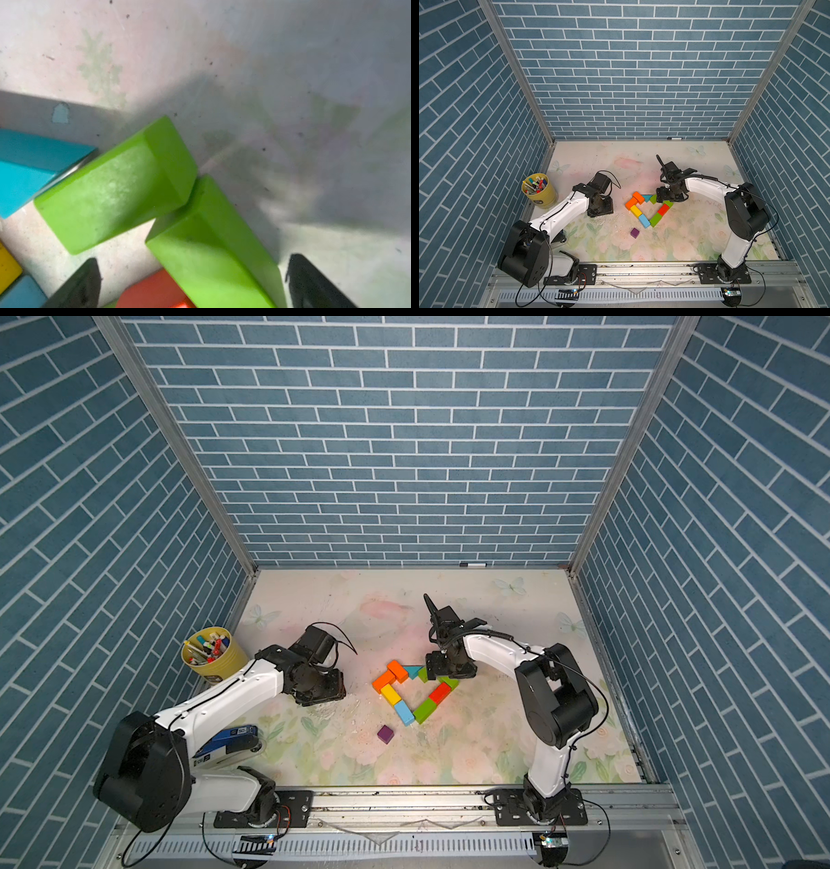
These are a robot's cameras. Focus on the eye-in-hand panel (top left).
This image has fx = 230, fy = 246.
1. If I wanted my jaws lined up with the green brick near (213, 263), how far would I slide sideways? Give it in cm.
1.0 cm to the right
2. Camera-to-green brick near (213, 263) range? Give it in cm.
about 9.1 cm
